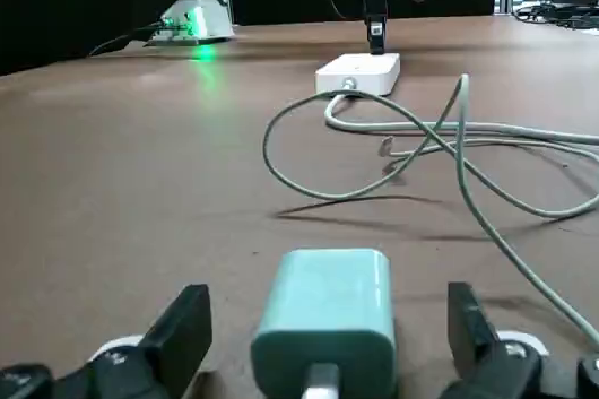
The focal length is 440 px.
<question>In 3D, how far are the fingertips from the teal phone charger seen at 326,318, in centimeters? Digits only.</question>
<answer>2.5</answer>
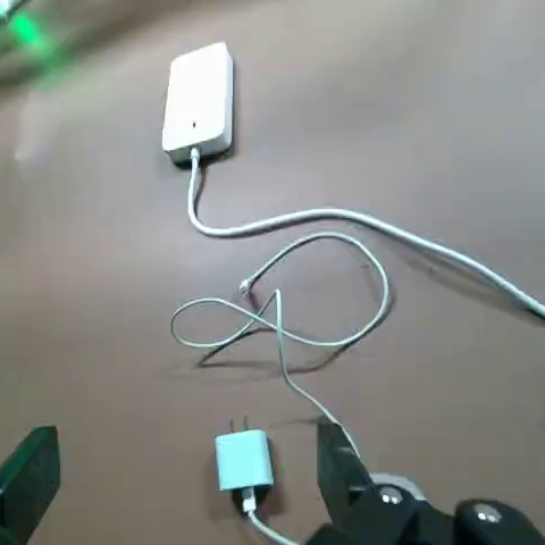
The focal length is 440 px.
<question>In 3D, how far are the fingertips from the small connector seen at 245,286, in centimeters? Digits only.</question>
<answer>30.5</answer>
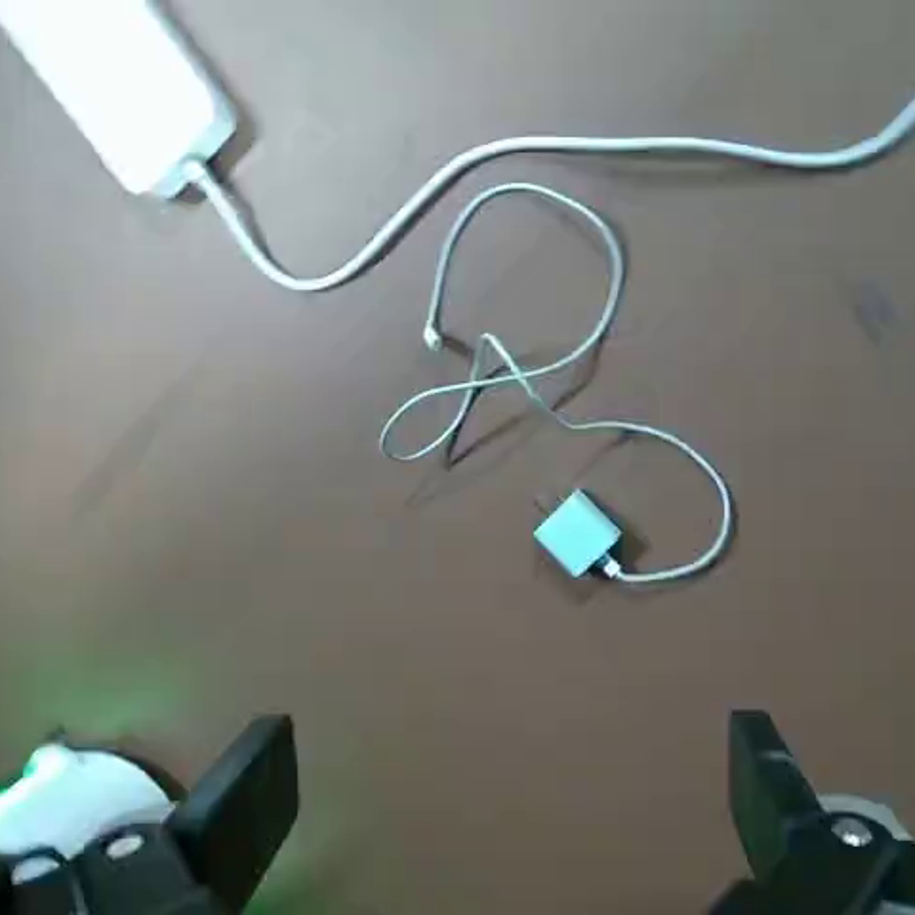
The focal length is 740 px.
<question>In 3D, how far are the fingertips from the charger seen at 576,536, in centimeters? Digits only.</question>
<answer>33.4</answer>
